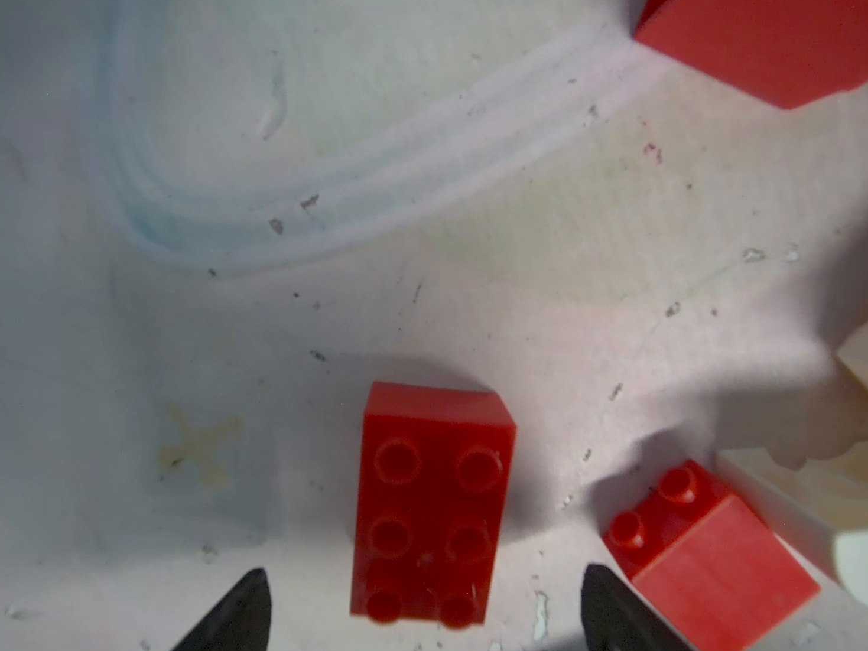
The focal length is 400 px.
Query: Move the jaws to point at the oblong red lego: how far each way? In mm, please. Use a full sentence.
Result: Pointing the fingers straight at the oblong red lego calls for a shift of 3mm to the right and 25mm up.
